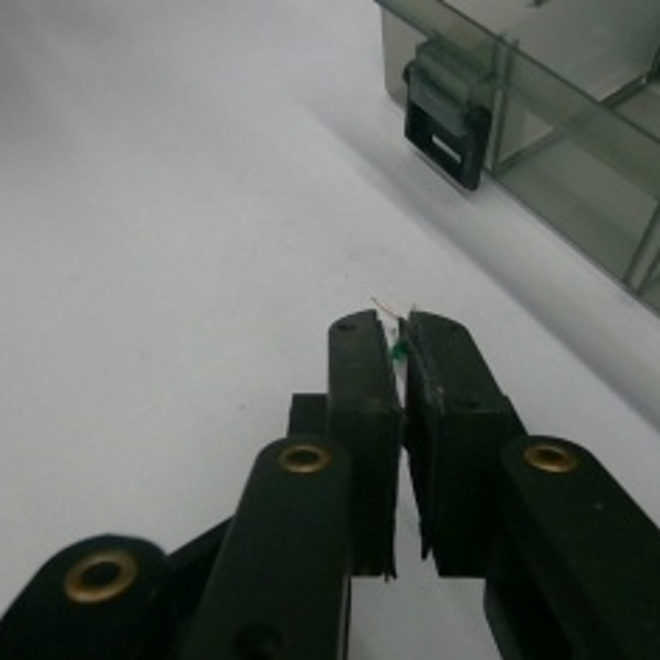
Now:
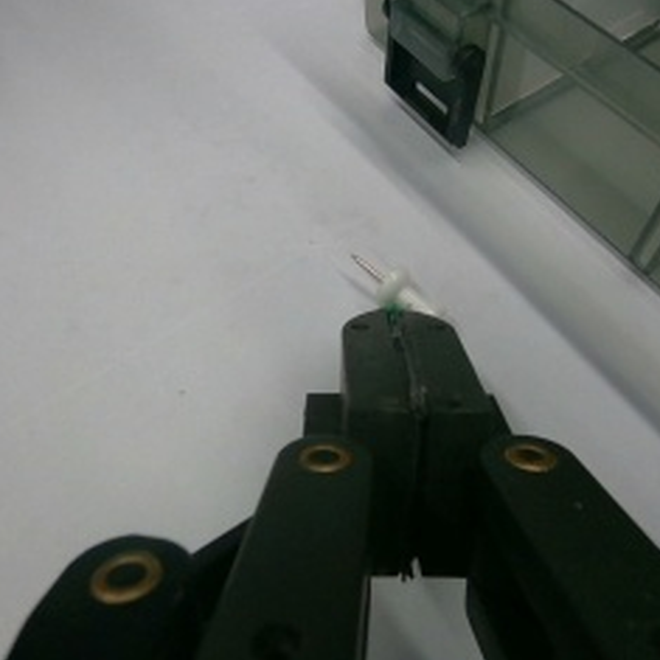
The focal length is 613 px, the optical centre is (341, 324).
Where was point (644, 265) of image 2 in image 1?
[637, 287]
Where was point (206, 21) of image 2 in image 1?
[245, 87]
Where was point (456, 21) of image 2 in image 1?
[466, 87]
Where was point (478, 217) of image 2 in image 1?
[491, 250]
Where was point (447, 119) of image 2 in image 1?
[461, 167]
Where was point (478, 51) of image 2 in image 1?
[486, 112]
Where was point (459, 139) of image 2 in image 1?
[471, 183]
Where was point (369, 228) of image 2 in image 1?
[396, 263]
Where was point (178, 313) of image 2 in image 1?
[235, 339]
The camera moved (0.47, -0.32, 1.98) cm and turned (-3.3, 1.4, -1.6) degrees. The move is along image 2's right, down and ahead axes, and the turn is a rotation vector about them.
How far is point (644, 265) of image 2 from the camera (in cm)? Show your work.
In image 1: (637, 287)
Lens distortion: small
With the camera's turn undone = (637, 287) rotated by (3.3, -1.4, 1.6) degrees = (621, 260)
Disparity in x = 621 - 644 = -23 px
Pixels from centre = 621 - 341 = 280 px
Depth = (focal length · move right - pixels from centre · move ahead) / disparity = (613 · 0.47 - 280 · 1.98) / (-23) = (288.11 - 554.4) / (-23) = -266.29 / (-23) = 11.6 cm
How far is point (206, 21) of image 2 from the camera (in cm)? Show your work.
In image 1: (245, 87)
Lens distortion: small
With the camera's turn undone = (245, 87) rotated by (3.3, -1.4, 1.6) degrees = (234, 41)
Disparity in x = 234 - 206 = 28 px
Pixels from centre = 234 - 341 = -107 px
Depth = (focal length · move right - pixels from centre · move ahead) / disparity = (613 · 0.47 - (-107) · 1.98) / 28 = (288.11 - (-211.86)) / 28 = 499.97 / 28 = 17.9 cm
